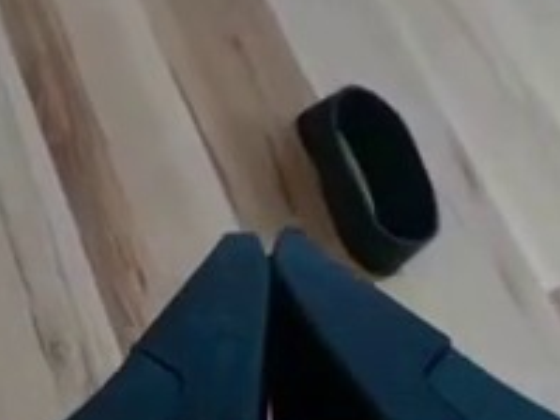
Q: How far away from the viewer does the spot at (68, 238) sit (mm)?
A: From the viewpoint of this photo, the spot at (68, 238) is 232mm away.
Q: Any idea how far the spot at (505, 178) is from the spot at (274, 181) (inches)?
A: The spot at (505, 178) and the spot at (274, 181) sit about 3.2in from each other.
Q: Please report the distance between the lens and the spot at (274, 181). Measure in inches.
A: The spot at (274, 181) has a depth from the camera of 10.4in.
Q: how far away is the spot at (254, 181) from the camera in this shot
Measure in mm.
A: The spot at (254, 181) has a depth from the camera of 262mm.
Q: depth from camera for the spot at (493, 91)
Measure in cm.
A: The depth of the spot at (493, 91) is 31.6cm.
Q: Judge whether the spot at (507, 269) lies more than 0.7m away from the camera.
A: no
